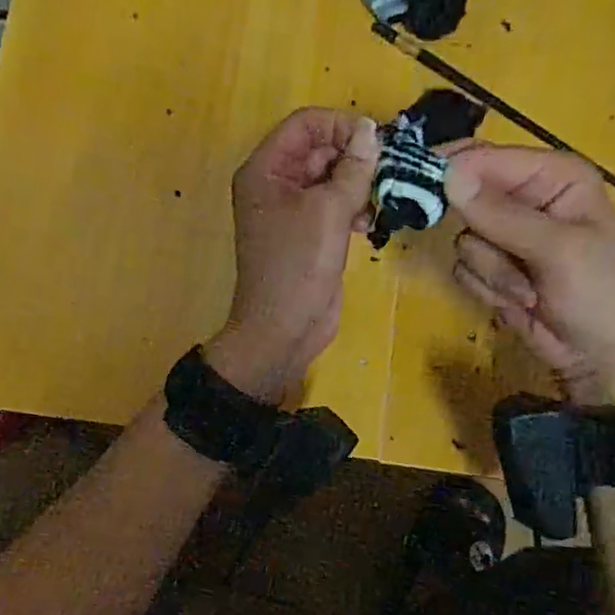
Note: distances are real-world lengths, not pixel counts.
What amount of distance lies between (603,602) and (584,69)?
1.197 ft

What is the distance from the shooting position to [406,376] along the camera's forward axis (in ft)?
1.292

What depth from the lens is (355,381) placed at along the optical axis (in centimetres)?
39.0

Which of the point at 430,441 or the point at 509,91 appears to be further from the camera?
the point at 509,91

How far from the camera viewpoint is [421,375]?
1.294 ft

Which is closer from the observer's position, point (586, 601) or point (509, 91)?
point (586, 601)

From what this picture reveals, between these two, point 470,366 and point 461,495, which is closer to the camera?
point 461,495

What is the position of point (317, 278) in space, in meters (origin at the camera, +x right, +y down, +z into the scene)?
(0.004, -0.011, 0.295)

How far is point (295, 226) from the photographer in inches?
11.55

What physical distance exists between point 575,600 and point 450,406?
12.7 cm

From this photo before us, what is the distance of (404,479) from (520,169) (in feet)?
0.539

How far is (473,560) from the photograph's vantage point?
32.6 cm

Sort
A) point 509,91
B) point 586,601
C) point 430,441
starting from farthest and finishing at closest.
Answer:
point 509,91 → point 430,441 → point 586,601

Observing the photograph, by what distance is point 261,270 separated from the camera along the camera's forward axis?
29.5 centimetres

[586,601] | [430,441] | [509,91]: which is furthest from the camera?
[509,91]

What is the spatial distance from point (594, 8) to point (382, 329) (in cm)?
29.6

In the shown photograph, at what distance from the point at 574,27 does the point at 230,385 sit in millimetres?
385

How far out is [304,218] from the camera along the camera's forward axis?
293 millimetres

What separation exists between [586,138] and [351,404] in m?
0.249

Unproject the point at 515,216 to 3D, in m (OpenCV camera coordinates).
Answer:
(0.091, -0.038, 0.291)

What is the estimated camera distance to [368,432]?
0.379m

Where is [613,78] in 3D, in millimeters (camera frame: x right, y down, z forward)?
(214, -157, 484)

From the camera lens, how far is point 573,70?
0.485m
